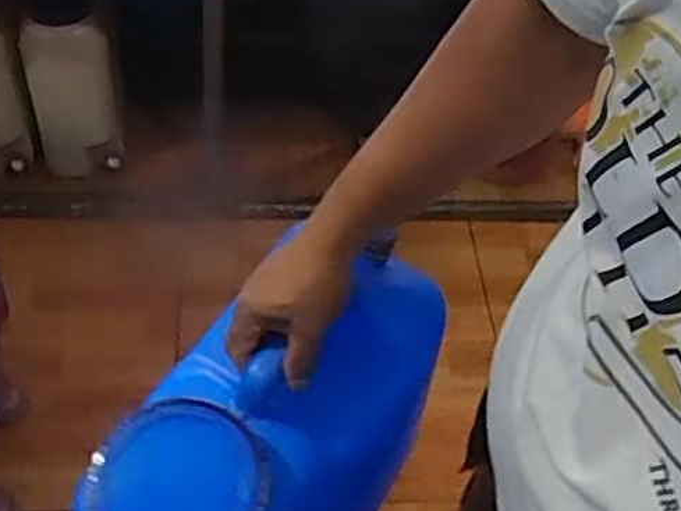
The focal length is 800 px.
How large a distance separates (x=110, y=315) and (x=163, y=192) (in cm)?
35.2

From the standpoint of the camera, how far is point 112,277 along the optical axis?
1.617m

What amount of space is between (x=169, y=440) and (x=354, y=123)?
151.2 centimetres

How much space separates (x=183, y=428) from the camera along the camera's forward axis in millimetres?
562

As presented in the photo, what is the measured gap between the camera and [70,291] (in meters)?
1.544

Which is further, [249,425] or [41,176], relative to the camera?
[41,176]

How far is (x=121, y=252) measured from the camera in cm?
166.6

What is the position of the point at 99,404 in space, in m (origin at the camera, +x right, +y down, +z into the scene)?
(-0.419, 0.258, 1.397)

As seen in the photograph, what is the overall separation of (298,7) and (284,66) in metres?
0.143

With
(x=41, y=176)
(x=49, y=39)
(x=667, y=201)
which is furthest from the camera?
(x=41, y=176)

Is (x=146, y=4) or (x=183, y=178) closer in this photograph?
(x=146, y=4)

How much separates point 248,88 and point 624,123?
1558 mm

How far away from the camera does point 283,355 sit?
585 millimetres

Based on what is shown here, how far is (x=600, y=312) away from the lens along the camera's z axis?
349 millimetres

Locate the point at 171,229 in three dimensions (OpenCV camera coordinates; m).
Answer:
(-0.371, -0.059, 1.751)

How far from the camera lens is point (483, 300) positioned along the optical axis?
166.5 cm

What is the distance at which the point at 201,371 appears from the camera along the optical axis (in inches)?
24.74

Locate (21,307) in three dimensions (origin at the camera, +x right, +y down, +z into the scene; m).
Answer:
(-0.591, 0.095, 1.474)

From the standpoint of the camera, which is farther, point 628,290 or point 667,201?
point 628,290

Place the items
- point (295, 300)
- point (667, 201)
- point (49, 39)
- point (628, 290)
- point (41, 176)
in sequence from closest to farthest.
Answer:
point (667, 201) → point (628, 290) → point (295, 300) → point (49, 39) → point (41, 176)

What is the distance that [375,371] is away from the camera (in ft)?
2.085

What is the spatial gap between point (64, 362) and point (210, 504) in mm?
1055

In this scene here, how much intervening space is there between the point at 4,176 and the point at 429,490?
1.062 metres
